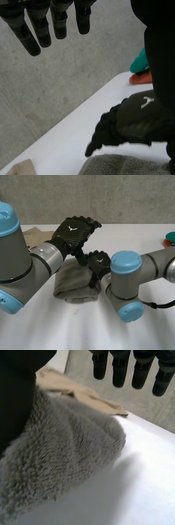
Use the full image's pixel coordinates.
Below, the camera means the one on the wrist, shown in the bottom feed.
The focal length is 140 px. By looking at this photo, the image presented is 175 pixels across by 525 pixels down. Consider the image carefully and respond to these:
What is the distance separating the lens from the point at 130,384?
0.622 meters

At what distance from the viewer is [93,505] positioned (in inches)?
5.04

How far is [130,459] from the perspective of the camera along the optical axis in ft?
0.713

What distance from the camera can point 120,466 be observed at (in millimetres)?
192

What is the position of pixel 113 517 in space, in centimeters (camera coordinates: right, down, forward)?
(2.3, 6.9, 12.3)

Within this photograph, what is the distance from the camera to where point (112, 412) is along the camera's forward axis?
18.31 inches

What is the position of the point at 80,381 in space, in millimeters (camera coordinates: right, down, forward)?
(-40, -315, 806)

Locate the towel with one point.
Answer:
(76, 390)

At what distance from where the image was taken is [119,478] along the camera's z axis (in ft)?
0.556

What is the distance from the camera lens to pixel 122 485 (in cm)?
16.2

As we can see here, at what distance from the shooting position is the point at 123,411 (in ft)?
1.695
